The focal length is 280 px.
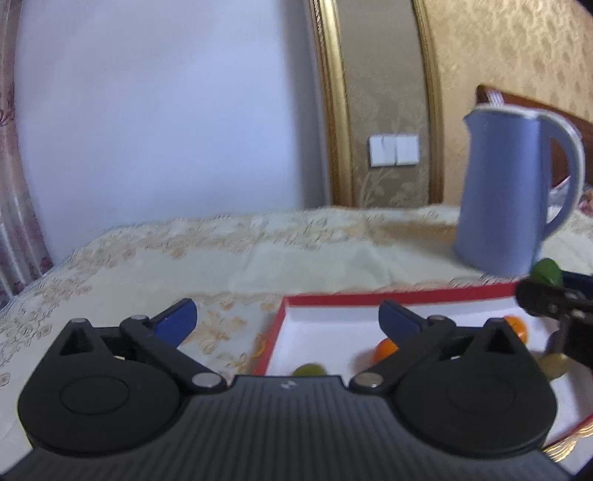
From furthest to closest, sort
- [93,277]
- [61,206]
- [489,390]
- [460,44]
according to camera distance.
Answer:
[61,206], [460,44], [93,277], [489,390]

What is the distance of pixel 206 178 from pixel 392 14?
0.843m

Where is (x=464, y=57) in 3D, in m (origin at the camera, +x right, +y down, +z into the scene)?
(0.677, -0.676, 0.729)

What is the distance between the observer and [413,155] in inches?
31.79

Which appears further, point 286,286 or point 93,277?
point 93,277

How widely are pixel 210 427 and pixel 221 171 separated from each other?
2.925 ft

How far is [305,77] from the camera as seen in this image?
784 millimetres

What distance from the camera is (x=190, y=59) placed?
2.394 ft

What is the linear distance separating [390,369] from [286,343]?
0.706 ft

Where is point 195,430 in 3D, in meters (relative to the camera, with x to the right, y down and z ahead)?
(-0.019, 0.041, 0.044)

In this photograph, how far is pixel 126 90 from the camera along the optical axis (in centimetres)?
74.0

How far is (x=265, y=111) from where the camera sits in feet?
2.688

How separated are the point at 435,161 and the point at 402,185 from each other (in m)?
0.151

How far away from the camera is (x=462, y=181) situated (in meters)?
0.891

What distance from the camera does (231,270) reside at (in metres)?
0.413

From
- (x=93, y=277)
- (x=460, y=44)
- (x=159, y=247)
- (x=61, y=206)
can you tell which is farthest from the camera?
(x=61, y=206)

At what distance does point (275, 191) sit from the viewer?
3.011 ft

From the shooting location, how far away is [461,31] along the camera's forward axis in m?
0.687

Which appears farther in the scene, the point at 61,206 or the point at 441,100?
the point at 61,206

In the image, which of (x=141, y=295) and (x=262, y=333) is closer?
(x=262, y=333)

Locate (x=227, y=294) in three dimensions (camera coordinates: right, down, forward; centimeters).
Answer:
(-8.2, 8.2, 35.8)

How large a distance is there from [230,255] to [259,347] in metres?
0.221

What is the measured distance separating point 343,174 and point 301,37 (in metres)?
0.479
